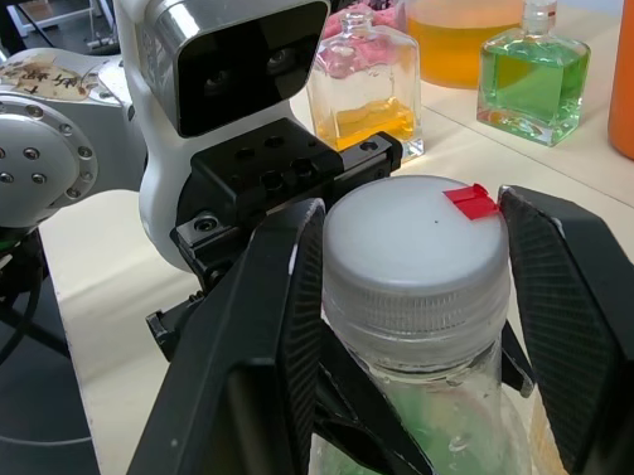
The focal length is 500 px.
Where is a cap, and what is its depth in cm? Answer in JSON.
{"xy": [415, 240], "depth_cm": 9.5}
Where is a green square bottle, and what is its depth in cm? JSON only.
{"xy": [535, 82], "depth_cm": 44.1}
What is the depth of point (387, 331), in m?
0.094
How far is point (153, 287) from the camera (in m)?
0.354
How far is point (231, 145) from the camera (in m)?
0.154
